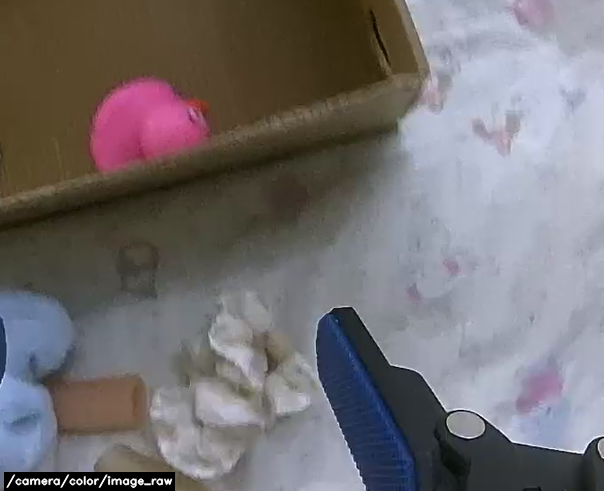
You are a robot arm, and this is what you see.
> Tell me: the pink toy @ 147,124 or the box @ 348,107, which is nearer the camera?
the box
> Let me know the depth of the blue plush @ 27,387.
18.1 centimeters
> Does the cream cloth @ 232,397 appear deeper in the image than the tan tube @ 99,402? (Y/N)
N
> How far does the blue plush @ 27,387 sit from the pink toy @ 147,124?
11.3 centimeters
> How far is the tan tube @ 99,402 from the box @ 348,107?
14.9 centimeters
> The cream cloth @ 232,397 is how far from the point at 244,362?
1.3 centimeters
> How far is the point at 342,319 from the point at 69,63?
21.1 centimeters
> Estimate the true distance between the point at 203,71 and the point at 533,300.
17.0 centimeters
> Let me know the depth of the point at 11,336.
18.2 centimeters
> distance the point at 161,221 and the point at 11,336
8.1 centimeters
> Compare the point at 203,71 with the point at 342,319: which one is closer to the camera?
the point at 342,319
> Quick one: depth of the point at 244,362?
17.4 centimeters
